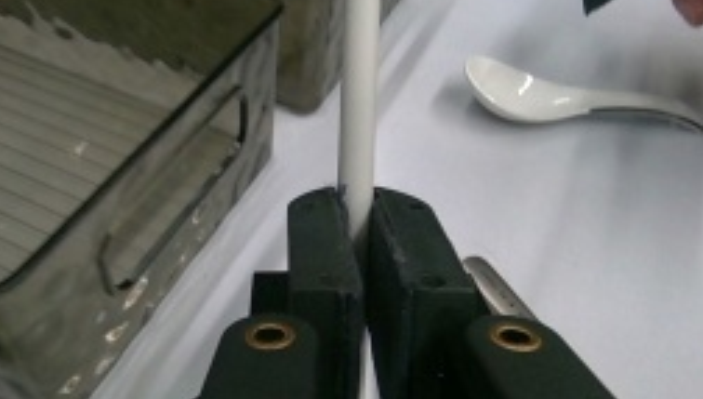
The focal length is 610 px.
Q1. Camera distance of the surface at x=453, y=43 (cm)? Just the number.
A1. 36.1

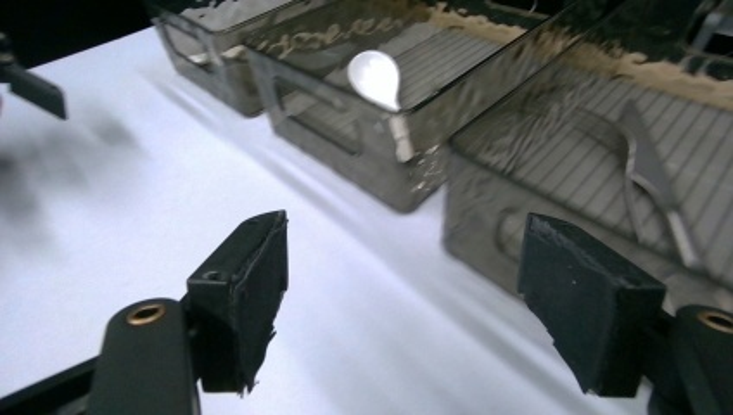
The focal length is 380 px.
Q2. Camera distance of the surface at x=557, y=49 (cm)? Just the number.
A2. 26.7

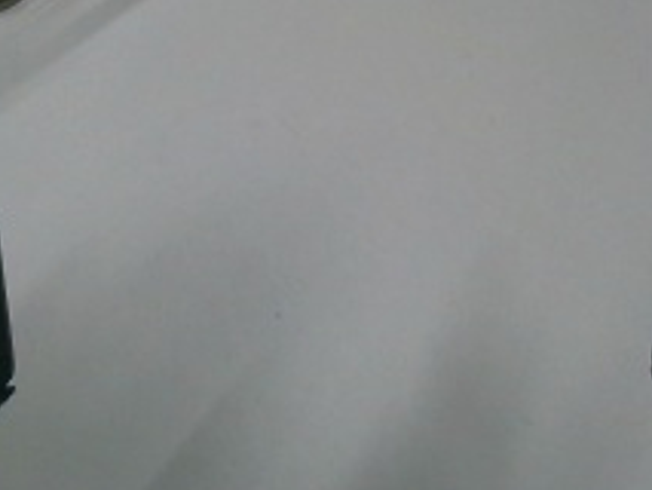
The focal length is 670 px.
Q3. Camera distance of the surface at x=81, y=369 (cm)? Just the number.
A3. 13.9

